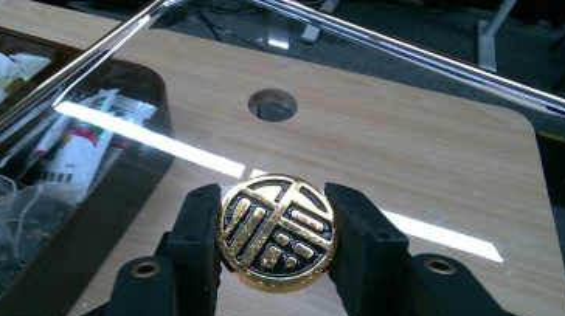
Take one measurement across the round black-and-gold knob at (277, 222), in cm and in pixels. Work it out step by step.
Real size ≈ 3.2 cm
Opposite edges: (277, 175), (277, 291)
Size in pixels = 291 - 175 = 116 px
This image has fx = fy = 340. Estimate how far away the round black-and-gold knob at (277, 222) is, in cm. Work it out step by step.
Depth = focal length · real size / size in pixels = 340 · 3.2 / 116 = 9.4 cm
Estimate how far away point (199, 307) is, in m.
0.073
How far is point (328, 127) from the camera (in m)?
0.326
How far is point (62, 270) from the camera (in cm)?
19.9
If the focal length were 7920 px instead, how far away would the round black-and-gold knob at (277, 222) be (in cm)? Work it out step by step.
Depth = focal length · real size / size in pixels = 7920 · 3.2 / 116 = 218.5 cm
